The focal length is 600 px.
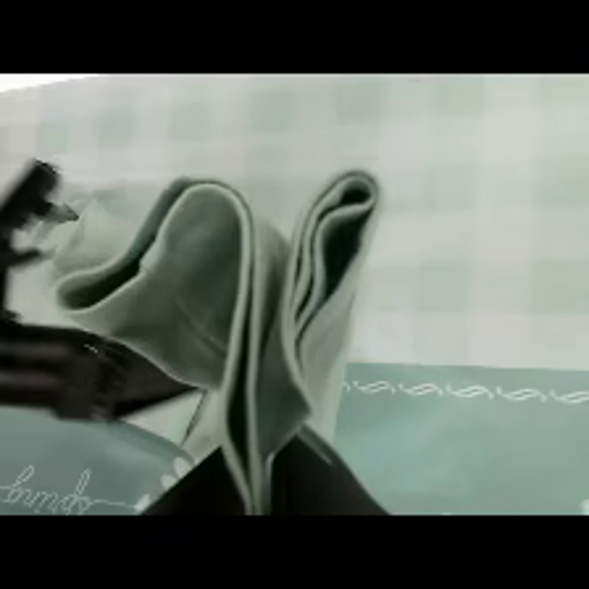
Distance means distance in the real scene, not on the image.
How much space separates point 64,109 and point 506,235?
442 mm

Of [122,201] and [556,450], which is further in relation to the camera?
[122,201]

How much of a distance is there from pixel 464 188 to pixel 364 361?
0.502ft

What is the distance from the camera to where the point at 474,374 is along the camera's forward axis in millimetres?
443

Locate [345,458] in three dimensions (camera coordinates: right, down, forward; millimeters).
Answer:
(70, 102, 468)

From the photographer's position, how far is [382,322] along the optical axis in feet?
1.55

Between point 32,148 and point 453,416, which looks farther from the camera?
point 32,148

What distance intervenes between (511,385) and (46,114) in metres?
0.51

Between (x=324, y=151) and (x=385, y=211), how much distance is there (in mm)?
75

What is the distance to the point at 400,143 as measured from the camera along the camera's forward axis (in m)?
0.48

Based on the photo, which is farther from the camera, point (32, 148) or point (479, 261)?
point (32, 148)

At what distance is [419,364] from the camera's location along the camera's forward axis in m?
0.46

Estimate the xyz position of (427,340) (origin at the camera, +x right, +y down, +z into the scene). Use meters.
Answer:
(0.130, 0.010, 0.458)

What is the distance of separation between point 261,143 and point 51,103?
0.802ft

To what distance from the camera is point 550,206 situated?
43.7 centimetres

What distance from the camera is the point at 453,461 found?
0.44 meters

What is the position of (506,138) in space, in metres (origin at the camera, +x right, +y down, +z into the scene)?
(0.188, -0.142, 0.453)

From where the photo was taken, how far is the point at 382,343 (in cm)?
46.9

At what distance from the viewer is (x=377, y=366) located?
46.9cm

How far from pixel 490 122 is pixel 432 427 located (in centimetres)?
23.5

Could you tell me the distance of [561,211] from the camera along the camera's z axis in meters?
0.43
